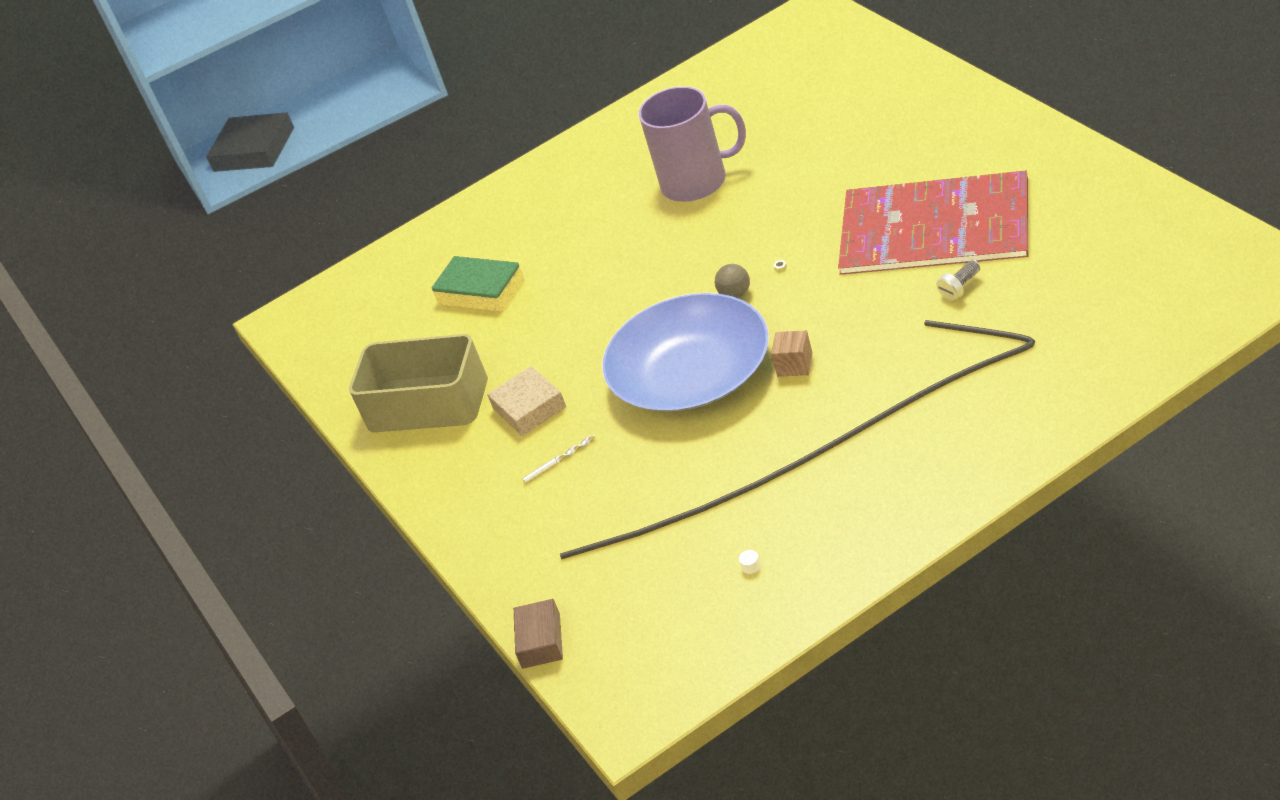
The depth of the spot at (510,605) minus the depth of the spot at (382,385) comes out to -1.0 feet.
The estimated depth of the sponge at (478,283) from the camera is 7.1 feet.
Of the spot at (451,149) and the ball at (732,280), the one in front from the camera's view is the ball at (732,280).
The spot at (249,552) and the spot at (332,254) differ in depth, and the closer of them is the spot at (249,552).
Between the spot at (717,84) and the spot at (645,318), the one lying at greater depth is the spot at (717,84).
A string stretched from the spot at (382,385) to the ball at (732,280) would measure 1.4 feet.
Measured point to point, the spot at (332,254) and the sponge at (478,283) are 4.6 feet apart.
